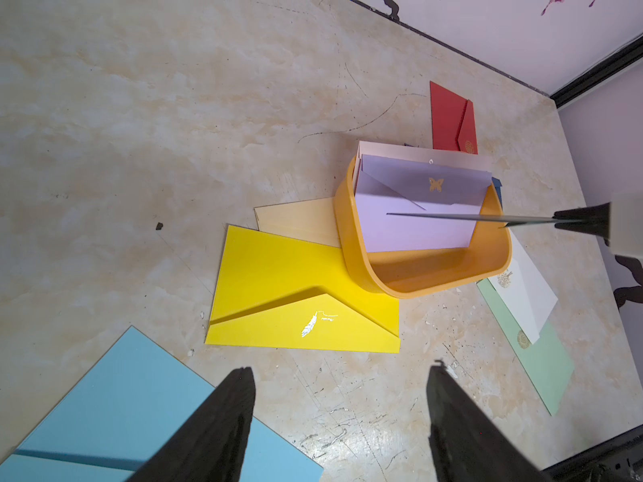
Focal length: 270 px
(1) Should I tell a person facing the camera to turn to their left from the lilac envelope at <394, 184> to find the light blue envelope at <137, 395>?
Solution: no
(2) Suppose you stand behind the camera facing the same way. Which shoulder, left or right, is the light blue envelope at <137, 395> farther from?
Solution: right
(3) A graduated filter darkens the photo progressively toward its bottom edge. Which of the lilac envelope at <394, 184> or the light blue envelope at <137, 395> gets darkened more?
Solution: the light blue envelope
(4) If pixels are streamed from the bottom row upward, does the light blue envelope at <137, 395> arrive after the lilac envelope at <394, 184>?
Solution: no
